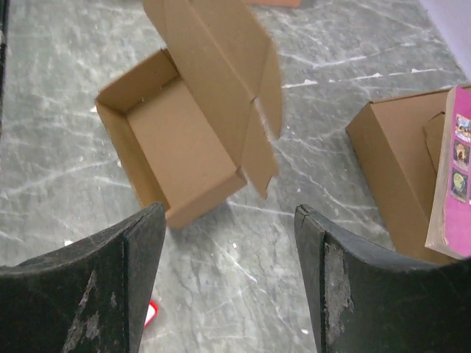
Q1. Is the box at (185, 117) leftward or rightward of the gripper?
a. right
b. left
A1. b.

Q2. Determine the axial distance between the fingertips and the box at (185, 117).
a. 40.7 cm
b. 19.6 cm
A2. b.

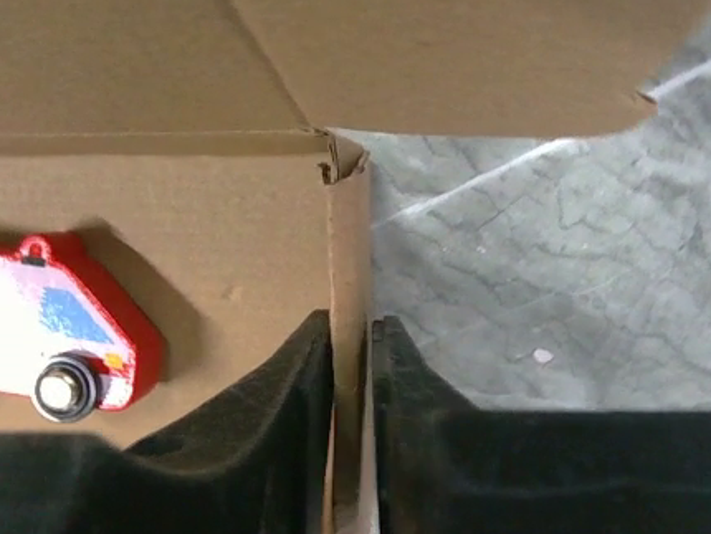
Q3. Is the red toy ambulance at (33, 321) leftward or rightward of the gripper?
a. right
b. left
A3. b.

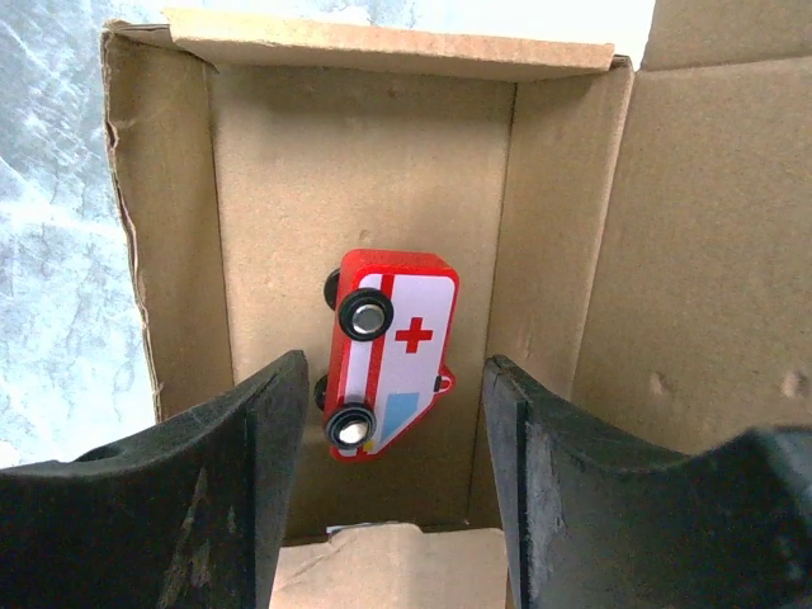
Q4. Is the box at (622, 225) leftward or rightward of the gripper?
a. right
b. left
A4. a.

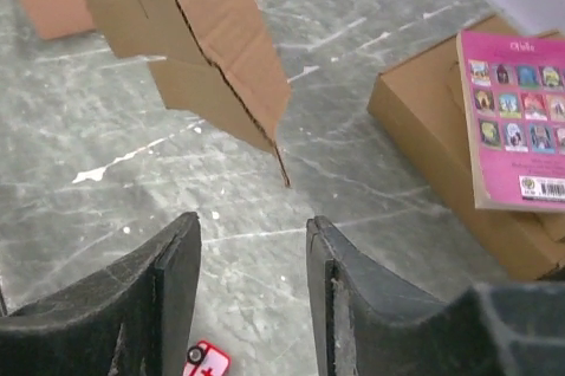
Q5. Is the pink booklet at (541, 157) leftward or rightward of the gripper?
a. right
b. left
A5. a.

